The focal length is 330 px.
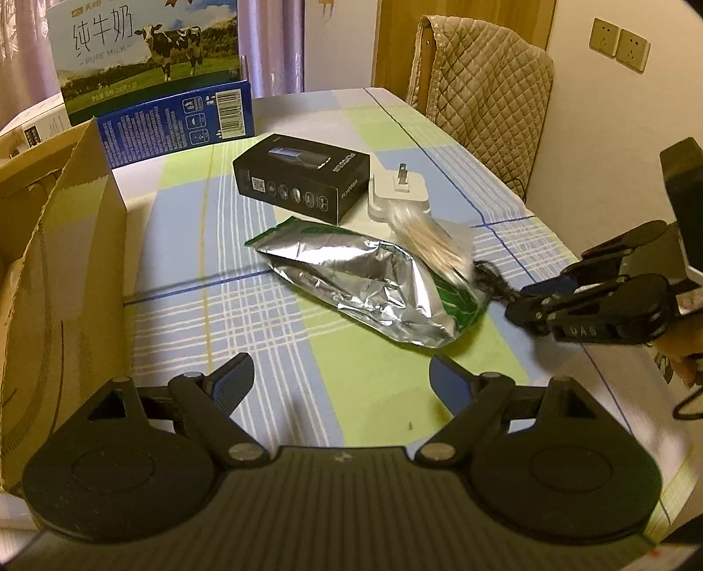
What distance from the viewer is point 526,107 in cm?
66.1

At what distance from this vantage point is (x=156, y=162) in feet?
1.313

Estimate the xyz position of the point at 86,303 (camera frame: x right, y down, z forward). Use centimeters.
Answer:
(-16.7, 1.6, 16.6)

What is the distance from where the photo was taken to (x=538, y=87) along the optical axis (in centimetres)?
62.6

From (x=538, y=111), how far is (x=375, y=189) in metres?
0.707

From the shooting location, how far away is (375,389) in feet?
0.696

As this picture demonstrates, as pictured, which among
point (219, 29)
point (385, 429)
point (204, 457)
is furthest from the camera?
point (219, 29)

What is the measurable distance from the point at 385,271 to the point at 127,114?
0.414 m

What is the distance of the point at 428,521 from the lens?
0.136ft

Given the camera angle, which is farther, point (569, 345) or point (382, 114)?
point (382, 114)

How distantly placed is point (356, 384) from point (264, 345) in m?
0.072

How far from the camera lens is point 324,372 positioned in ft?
0.722

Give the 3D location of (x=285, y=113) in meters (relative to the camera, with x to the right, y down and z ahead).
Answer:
(-0.097, -0.280, 0.505)

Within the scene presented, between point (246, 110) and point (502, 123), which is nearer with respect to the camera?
point (246, 110)

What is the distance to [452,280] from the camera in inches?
8.89

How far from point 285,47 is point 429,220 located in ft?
4.250

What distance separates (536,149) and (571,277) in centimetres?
75.1

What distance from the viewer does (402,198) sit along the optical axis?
1.009ft

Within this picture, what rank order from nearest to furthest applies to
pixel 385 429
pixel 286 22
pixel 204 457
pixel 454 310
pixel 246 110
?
pixel 204 457
pixel 385 429
pixel 454 310
pixel 246 110
pixel 286 22

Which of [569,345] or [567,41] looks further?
[567,41]

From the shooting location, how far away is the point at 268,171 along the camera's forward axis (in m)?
0.308

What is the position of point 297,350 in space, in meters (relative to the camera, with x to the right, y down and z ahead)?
(-0.033, 0.052, 0.230)

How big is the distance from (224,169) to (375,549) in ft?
1.378
